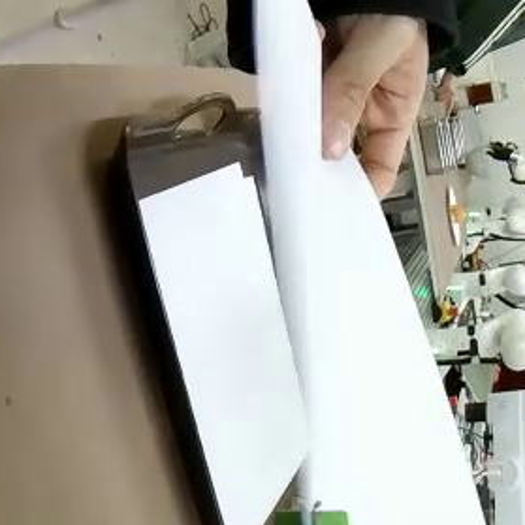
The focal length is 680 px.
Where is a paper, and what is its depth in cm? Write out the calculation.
Position in the image: (207, 241)
Edges: (194, 181), (268, 515)
Size in pixels = √((268 − 194)² + (515 − 181)²) = 342 px
Real size ≈ 30.4 cm
Depth = focal length × real size / size in pixels = 680 × 30.4 / 342 = 60.4 cm
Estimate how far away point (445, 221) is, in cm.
215.9
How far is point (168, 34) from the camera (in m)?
2.200
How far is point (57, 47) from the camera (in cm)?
162.8
